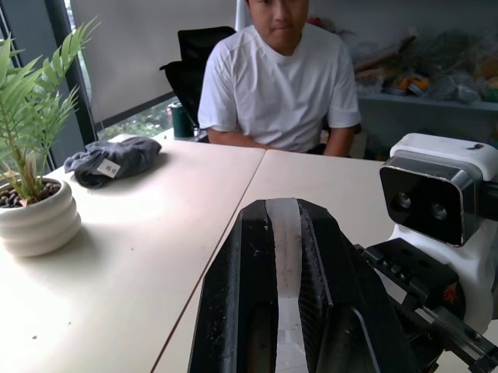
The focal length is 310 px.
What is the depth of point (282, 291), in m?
0.083
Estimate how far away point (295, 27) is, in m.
0.819
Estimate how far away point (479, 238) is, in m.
0.149
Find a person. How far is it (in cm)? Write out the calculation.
Pixel: (280, 78)
Endpoints: (206, 66), (355, 81)
Span in the image = sqrt((355 - 206)**2 + (81 - 66)**2) = 150 px
Real span ~ 44.3 cm
Distance = focal length * real span / span in the image = 310 * 44.3 / 150 = 91.6 cm
